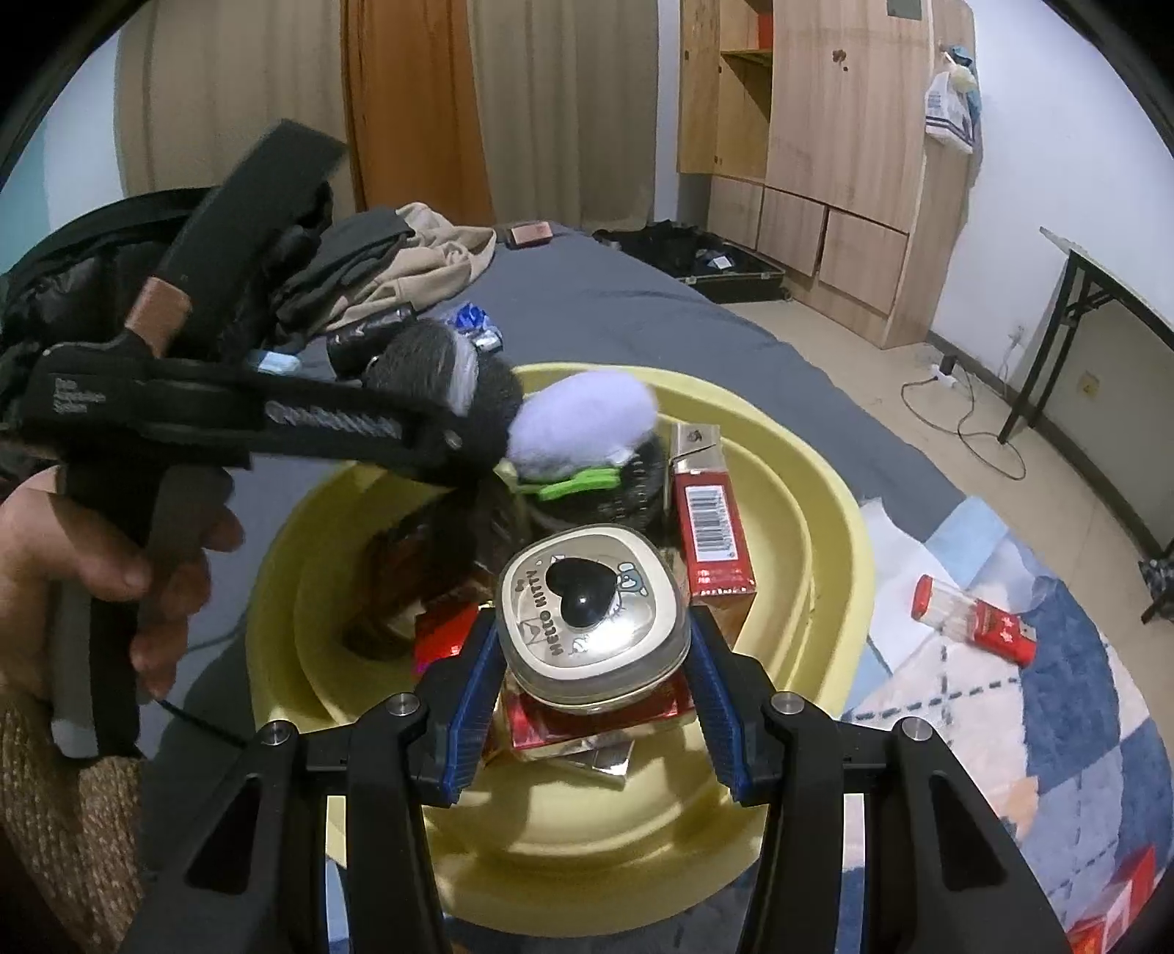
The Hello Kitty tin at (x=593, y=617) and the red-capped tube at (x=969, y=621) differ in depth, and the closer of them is the Hello Kitty tin.
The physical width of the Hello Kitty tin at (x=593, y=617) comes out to 43 millimetres.
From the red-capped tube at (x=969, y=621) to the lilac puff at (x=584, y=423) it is 209 millimetres.
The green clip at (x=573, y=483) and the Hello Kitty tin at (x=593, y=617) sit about 67 millimetres from each other.
